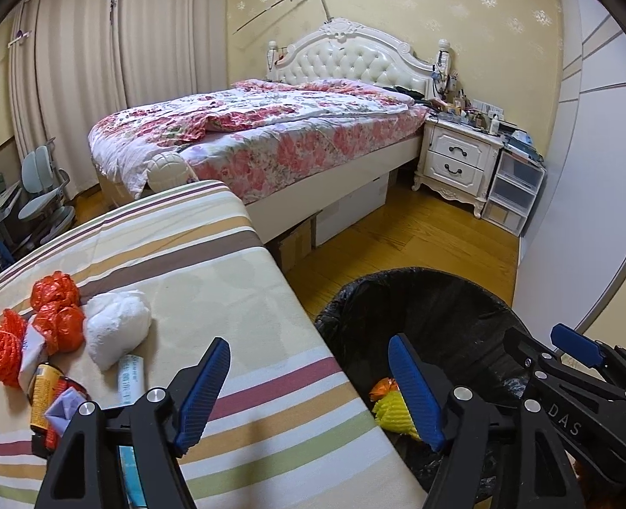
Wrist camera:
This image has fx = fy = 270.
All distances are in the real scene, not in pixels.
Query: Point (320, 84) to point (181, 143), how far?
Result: 1.532 metres
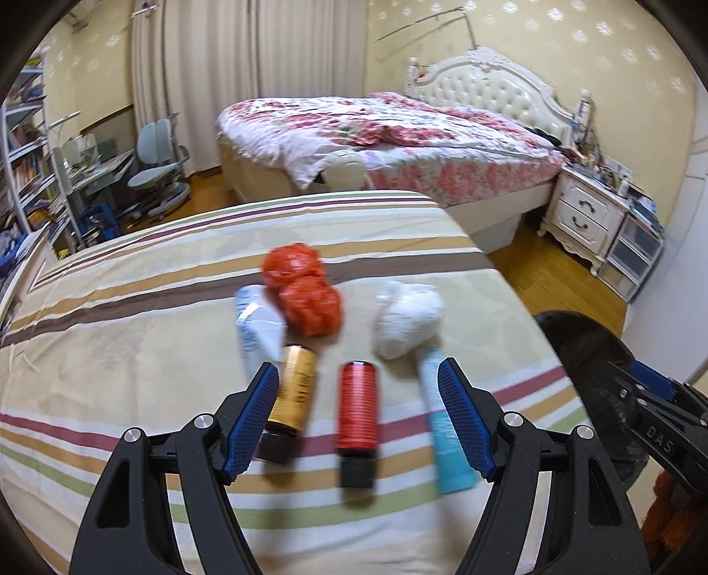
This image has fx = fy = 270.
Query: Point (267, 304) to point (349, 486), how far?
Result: 0.129 metres
